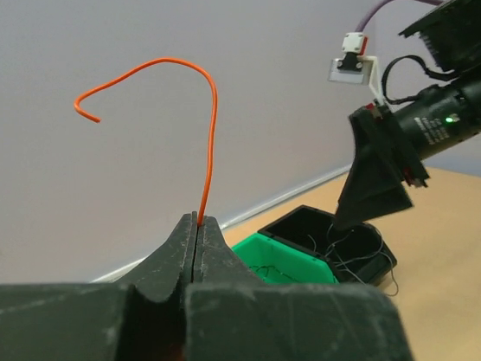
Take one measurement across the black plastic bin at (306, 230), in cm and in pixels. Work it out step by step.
Physical size ≈ 18.3 cm
Edges: (289, 213), (387, 272)
Size in the image = √((387 − 289)² + (272 − 213)²) = 114 px
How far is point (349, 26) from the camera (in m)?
0.830
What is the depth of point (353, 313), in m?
0.032
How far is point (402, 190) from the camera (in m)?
0.311
